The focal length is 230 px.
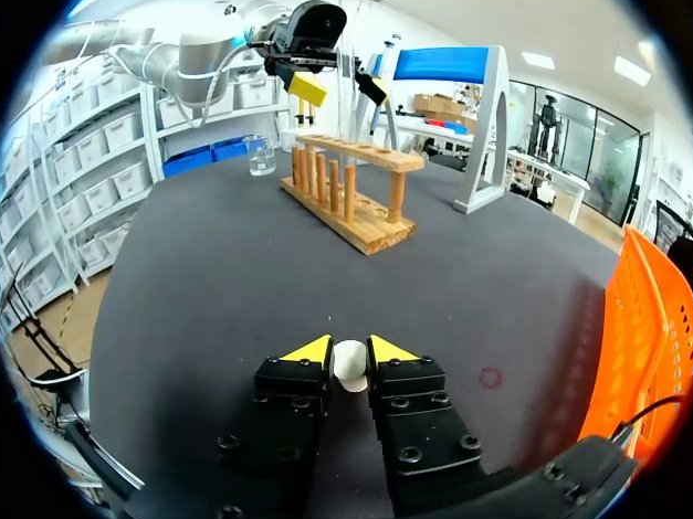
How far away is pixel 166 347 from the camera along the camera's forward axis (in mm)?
130

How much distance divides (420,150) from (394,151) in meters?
3.308

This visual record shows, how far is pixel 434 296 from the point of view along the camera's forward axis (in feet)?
0.575

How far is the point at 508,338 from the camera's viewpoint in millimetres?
135

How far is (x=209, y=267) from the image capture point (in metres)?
0.207

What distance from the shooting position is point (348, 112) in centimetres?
23.1

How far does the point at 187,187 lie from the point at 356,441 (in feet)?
1.920

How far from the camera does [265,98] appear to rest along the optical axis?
4.661 feet

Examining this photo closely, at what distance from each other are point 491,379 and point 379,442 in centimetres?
7.9

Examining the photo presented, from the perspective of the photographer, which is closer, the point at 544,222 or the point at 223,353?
the point at 223,353

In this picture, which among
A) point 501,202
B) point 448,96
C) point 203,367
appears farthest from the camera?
point 448,96

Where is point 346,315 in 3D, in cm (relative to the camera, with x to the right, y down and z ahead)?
(0.0, 4.0, 16.4)

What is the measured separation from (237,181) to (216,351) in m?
0.399

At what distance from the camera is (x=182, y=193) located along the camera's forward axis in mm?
402

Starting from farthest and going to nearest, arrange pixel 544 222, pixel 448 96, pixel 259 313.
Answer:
pixel 448 96 → pixel 544 222 → pixel 259 313

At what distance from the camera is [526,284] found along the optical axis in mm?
177

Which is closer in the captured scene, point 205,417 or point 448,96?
point 205,417

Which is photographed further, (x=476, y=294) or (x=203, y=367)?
(x=476, y=294)

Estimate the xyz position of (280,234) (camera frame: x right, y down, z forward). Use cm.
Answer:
(-7.4, -2.8, 25.3)

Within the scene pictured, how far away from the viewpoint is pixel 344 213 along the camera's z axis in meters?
0.242

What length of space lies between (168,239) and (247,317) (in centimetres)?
21.1

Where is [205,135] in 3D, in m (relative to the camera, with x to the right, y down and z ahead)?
(-1.374, -1.183, 1.706)

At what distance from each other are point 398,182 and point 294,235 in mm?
124
